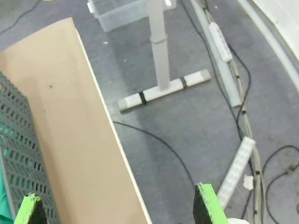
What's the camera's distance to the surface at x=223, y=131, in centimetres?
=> Around 129.0 cm
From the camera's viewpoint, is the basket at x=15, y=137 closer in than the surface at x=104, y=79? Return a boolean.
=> True
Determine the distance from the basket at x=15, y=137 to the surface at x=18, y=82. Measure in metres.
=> Around 0.171 m
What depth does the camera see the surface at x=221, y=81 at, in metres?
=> Around 1.393 m
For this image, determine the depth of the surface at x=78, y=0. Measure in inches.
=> Around 69.1 in
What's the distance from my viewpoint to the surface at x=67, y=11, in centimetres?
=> Around 172.1 cm
